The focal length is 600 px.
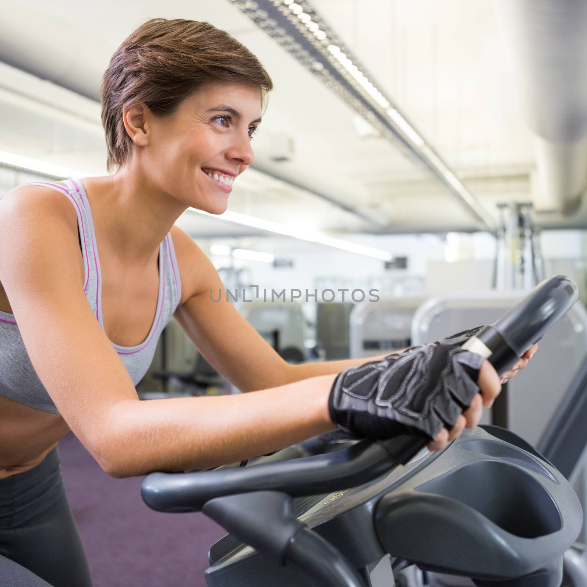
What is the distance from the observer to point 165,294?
1.04 meters

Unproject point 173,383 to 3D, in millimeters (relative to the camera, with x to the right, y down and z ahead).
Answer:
(-1269, 951, 6374)

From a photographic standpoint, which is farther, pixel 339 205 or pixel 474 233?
pixel 474 233

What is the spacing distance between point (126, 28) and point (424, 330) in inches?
143

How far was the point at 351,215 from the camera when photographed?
35.6 ft

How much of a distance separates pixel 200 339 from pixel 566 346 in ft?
6.80

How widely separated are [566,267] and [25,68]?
21.2ft

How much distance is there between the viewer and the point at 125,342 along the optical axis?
3.18ft

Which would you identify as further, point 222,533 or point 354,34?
point 354,34

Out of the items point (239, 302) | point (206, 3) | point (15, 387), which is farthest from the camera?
point (239, 302)

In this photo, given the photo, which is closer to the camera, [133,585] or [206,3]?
[133,585]

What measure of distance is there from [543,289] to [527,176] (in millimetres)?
10715

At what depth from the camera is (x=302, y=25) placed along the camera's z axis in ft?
8.22

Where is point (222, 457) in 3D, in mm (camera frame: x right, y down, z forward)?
(-74, 170, 629)

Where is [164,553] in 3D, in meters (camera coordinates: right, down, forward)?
(-0.62, 1.25, 2.91)

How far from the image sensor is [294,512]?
59 cm

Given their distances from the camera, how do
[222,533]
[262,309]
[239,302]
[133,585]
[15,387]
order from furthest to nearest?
1. [239,302]
2. [262,309]
3. [222,533]
4. [133,585]
5. [15,387]

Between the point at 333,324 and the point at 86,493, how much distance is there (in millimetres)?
3856

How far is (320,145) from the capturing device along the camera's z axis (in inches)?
335

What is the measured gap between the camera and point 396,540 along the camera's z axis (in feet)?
2.08

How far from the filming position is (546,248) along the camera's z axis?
13.8m

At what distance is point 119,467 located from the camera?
64cm

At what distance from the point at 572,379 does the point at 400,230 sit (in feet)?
28.5
